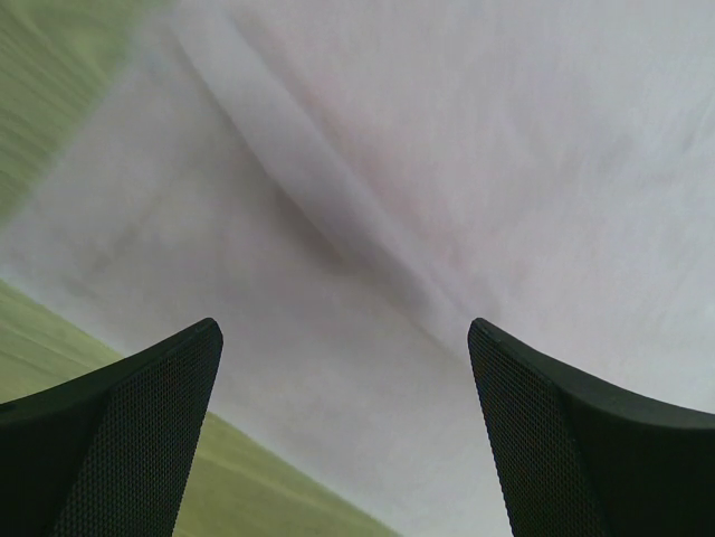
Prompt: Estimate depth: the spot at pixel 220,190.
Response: ~0.175 m

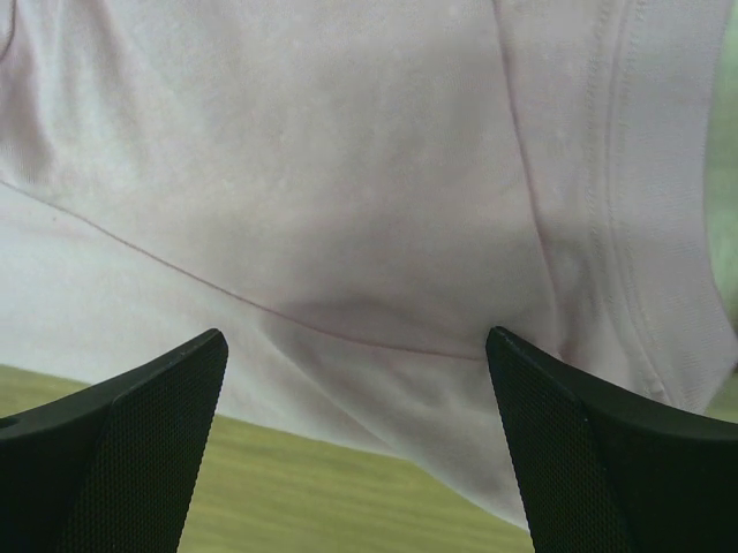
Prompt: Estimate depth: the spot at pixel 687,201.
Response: ~0.120 m

